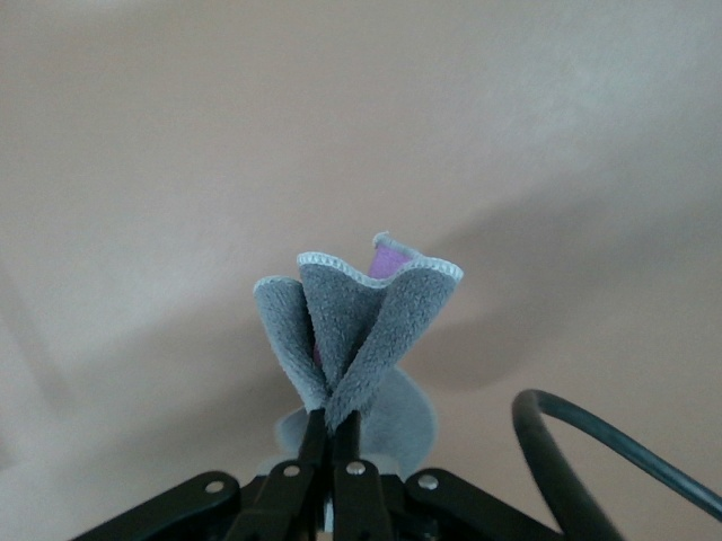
Question: what depth is the point at (516, 440) at
[A] 261.8 centimeters
[B] 142.6 centimeters
[C] 77.6 centimeters
[D] 42.3 centimeters
Answer: [D] 42.3 centimeters

Question: What's the z-distance of the point at (369, 54) from the camera?
[A] 59.6 centimeters
[B] 39.6 centimeters
Answer: [B] 39.6 centimeters

Question: Say whether the point at (375, 68) is located less than 100 centimeters from the camera that shot this.
[A] Yes
[B] No
Answer: [A] Yes

Question: Looking at this photo, what's the depth of the point at (354, 470)?
[A] 7.4 centimeters
[B] 11.6 centimeters
Answer: [B] 11.6 centimeters

Question: Judging from the image, how far is the point at (375, 68) from the point at (354, 470)?
[A] 79.9 centimeters
[B] 37.0 centimeters
Answer: [B] 37.0 centimeters

